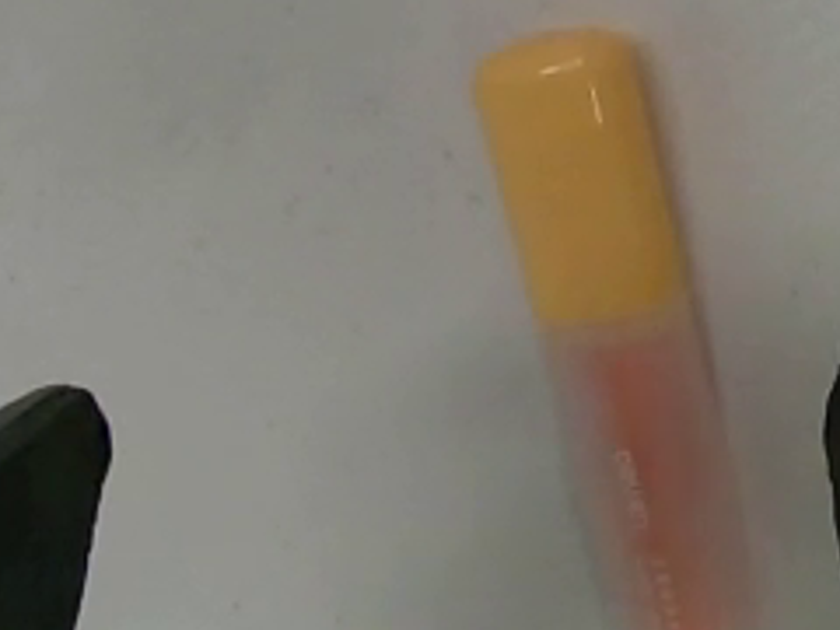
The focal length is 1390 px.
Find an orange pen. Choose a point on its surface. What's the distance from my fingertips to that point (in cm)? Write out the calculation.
Where the fingertips would meet: at (462, 409), depth: about 14.9 cm
Orange pen: at (561, 99), depth: about 19.8 cm
Ahead = object depth - fingertip depth = 19.8 - 14.9 = 4.9 cm
Right of the fingertips: about 1.2 cm
Down from the fingertips: about -3.8 cm
Straight-line distance = sqrt(ahead^2 + right^2 + down^2) = sqrt(4.9^2 + 1.2^2 + (-3.8)^2) = 6.3 cm
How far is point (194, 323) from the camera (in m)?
0.243
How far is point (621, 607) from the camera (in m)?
0.235
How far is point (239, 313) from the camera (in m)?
0.240
